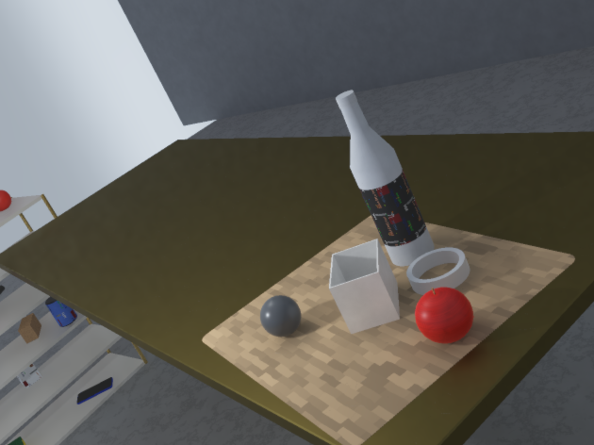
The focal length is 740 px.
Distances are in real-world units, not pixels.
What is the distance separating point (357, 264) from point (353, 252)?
2.3 cm

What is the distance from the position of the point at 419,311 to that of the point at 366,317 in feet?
0.440

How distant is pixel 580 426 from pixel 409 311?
839 millimetres

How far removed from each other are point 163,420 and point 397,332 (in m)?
1.590

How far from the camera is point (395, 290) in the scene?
1164mm

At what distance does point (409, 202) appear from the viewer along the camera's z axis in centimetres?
120.6

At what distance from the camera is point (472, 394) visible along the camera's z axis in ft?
2.984

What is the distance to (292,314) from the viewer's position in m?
1.178

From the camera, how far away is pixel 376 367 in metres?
1.036

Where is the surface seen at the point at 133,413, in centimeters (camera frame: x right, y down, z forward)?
(-57.3, 66.9, 259.4)

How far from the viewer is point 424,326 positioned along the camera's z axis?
3.255 feet

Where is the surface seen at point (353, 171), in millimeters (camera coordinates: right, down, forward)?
(90, -82, 1194)

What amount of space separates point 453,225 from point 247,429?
1.201m

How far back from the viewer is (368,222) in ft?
4.751

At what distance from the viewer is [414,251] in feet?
4.029

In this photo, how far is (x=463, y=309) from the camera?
98.1 cm

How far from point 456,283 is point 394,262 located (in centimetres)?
15.5

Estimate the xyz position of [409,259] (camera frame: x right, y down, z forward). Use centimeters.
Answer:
(18.6, 6.1, 123.5)
